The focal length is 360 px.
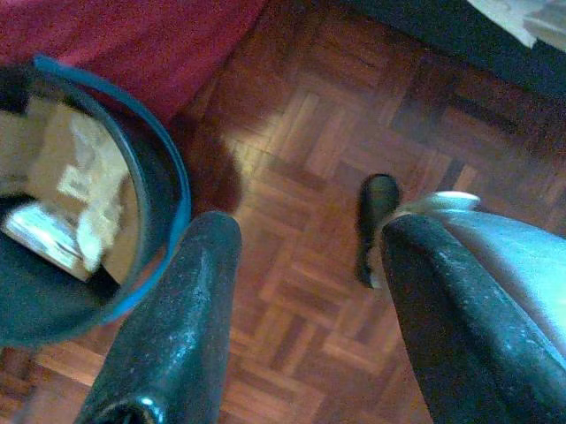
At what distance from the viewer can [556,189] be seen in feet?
1.965

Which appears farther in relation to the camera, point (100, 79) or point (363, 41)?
point (363, 41)

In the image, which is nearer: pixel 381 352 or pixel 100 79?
pixel 100 79

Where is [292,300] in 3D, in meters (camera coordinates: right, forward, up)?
(0.021, 0.666, -0.167)

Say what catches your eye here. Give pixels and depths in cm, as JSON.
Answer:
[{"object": "parquet floor", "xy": [302, 256], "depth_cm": 65.4}]

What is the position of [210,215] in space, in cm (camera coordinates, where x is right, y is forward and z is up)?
(-1.9, 9.3, -0.1)

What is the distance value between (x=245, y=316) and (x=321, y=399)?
22.2 centimetres

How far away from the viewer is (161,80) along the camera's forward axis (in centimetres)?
45.5

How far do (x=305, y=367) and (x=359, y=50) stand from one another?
586 mm

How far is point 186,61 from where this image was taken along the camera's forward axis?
0.469 m

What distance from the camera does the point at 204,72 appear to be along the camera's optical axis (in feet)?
1.709

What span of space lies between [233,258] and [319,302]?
1.992ft

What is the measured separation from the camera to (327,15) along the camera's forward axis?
0.585m

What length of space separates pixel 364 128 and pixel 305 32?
190mm

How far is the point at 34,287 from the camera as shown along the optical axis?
1.532 feet

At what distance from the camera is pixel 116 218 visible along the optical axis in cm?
48.5

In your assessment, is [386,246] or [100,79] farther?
[100,79]

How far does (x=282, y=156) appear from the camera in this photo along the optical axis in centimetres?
62.9
